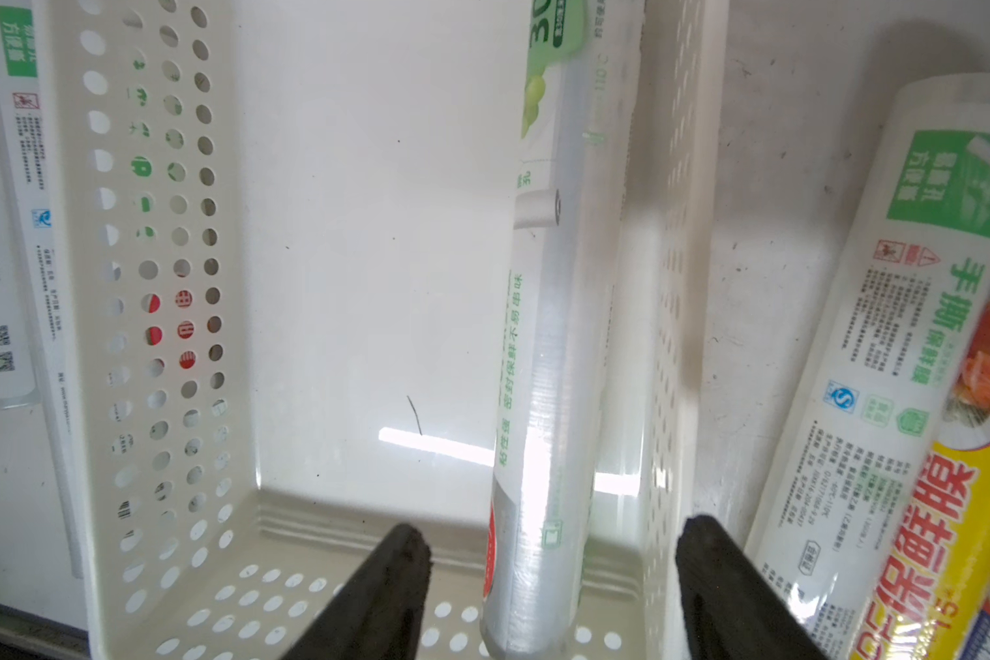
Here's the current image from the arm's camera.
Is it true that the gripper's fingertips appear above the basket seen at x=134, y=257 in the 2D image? no
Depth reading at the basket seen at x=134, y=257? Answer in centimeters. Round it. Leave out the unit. 20
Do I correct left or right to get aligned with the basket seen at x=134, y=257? left
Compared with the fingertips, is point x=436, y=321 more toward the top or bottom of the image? top
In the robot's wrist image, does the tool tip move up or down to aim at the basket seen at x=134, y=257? up
